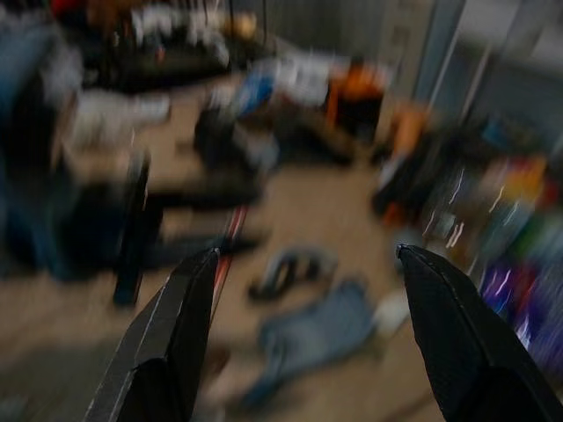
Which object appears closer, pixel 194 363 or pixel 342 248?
pixel 194 363

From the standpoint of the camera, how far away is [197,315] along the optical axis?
0.09 meters

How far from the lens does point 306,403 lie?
0.25 m

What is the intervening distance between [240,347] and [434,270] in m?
0.22

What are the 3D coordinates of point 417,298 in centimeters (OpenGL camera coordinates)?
(3.7, -2.5, -9.8)

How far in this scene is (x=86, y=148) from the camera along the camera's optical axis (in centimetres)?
52.7

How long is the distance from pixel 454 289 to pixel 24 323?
1.075 feet

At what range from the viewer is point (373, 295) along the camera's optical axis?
326 millimetres

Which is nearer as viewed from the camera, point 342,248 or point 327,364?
point 327,364

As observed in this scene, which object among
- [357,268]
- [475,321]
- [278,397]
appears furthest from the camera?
[357,268]

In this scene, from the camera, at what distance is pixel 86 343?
27.0cm

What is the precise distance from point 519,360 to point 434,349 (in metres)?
0.02

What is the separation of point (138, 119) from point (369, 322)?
1.576ft

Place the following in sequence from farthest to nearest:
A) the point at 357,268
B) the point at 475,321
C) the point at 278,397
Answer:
the point at 357,268 → the point at 278,397 → the point at 475,321

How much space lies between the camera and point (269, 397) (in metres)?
0.25

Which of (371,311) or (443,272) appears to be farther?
(371,311)

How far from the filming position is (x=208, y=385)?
0.834 ft

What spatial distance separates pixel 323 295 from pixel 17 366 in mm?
243

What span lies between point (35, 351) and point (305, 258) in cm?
23.9

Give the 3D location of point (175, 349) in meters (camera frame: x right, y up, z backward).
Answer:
(-0.021, -0.028, -0.070)

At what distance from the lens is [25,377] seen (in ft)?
0.84

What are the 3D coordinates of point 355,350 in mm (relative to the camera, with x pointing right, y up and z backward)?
(58, -113, -279)

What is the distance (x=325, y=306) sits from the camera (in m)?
0.32
